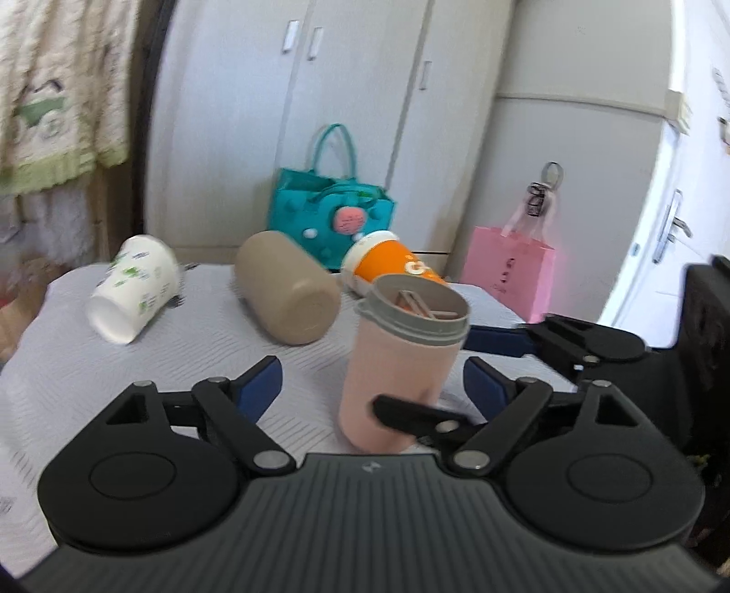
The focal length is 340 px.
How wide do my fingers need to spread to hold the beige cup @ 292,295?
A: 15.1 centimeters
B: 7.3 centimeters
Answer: B
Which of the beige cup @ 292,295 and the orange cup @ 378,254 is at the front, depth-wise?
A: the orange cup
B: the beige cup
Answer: B
